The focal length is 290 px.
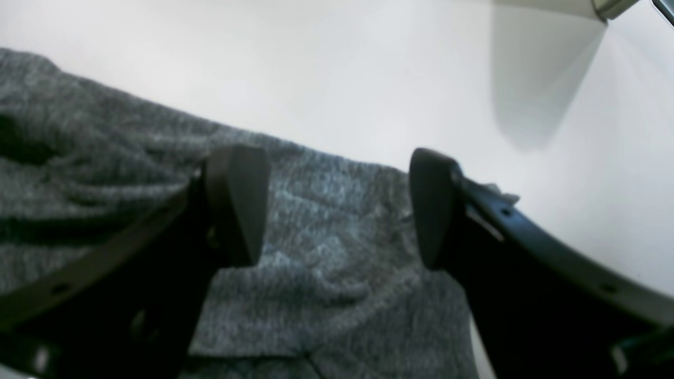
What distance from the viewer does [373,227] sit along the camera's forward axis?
0.556 ft

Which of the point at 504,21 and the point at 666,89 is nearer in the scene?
the point at 504,21

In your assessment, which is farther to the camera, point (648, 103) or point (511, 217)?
point (648, 103)

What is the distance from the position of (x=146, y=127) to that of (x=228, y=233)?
0.359 ft

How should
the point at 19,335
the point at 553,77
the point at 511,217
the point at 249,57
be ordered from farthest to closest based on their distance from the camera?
the point at 553,77 > the point at 249,57 > the point at 511,217 > the point at 19,335

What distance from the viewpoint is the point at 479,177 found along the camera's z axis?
0.721 ft

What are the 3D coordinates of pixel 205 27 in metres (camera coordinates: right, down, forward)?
(-0.085, -0.105, 0.184)

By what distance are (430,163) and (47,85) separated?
175 mm

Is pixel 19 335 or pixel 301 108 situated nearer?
pixel 19 335

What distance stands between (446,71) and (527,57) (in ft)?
0.351

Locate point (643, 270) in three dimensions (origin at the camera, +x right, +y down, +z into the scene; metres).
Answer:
(0.271, 0.071, 0.250)

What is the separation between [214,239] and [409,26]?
239 millimetres

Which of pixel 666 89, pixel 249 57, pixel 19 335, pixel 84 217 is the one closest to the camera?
pixel 19 335

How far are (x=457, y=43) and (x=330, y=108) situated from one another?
0.470 feet

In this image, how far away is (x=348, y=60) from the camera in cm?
21.2

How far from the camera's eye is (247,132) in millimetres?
164

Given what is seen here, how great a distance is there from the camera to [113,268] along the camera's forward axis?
0.054 meters

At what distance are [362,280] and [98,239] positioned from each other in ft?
0.420

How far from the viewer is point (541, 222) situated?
0.227 meters

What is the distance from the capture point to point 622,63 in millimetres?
334

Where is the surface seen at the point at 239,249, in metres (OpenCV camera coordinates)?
(-0.028, 0.017, 0.081)

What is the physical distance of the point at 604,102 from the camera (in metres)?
0.300

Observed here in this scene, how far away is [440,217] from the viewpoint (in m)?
0.082
